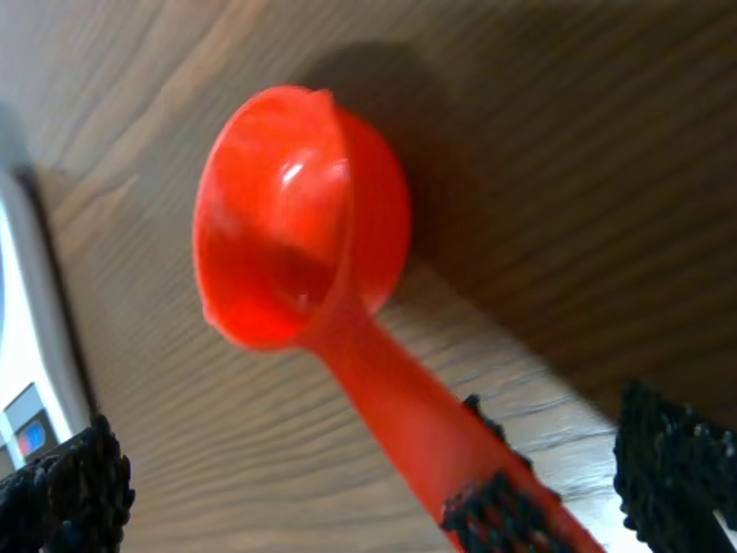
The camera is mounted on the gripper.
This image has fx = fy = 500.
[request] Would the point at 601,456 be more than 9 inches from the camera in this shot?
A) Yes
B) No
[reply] B) No
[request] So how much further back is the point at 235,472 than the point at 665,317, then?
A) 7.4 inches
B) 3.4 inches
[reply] B) 3.4 inches
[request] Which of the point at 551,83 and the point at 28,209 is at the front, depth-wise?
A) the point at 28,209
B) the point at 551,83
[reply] B) the point at 551,83
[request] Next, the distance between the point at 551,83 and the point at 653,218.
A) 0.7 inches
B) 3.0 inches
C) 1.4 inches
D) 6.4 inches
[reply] C) 1.4 inches
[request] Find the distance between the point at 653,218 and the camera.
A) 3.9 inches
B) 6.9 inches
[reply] A) 3.9 inches
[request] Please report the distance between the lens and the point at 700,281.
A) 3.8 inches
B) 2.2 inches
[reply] A) 3.8 inches
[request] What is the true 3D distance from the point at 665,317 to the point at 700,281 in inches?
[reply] 0.4 inches.
